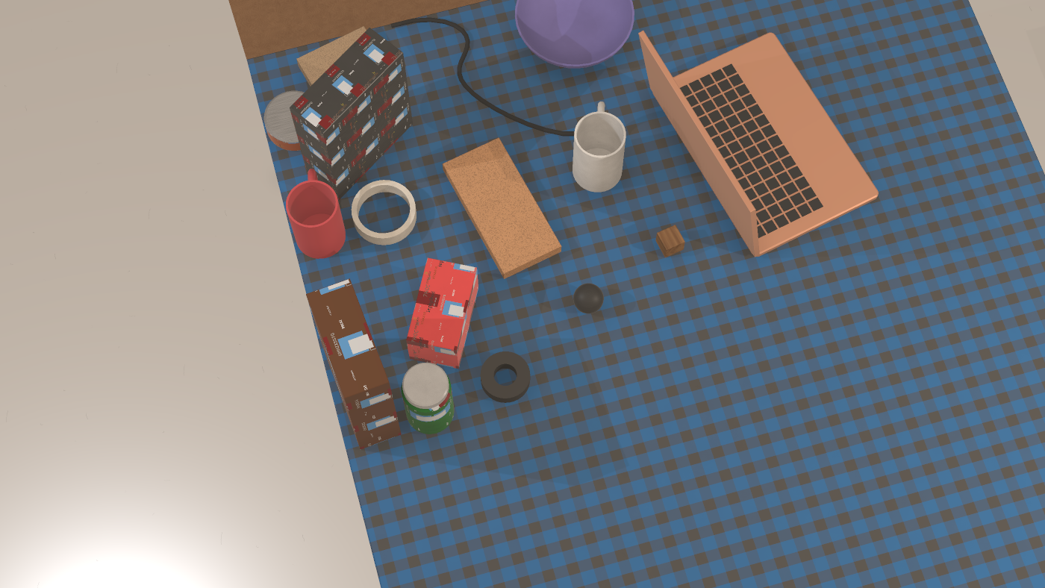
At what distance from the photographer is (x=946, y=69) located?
8.496ft

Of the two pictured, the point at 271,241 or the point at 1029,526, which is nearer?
the point at 1029,526

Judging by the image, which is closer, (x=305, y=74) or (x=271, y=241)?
(x=305, y=74)

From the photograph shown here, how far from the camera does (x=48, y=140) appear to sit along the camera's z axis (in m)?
3.562

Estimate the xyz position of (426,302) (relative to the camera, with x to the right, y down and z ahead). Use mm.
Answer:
(-131, 12, 2371)

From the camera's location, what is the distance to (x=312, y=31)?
3.039 meters

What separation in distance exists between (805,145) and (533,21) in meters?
0.448

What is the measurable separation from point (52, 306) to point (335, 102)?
1312mm

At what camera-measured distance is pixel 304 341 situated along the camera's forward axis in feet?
11.140

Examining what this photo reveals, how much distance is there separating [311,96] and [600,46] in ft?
1.604

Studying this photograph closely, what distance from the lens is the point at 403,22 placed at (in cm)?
261.6

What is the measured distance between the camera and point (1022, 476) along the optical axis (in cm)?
235.5

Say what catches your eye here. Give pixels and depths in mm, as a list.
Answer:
- laptop (761,141): 2533 mm
- box (443,313): 2366 mm

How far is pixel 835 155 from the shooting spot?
252.4cm

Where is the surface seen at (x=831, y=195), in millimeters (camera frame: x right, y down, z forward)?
(445, -141, 2500)

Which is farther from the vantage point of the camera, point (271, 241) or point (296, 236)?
point (271, 241)

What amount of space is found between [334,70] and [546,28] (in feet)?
1.319

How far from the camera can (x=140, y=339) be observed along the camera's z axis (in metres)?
3.399
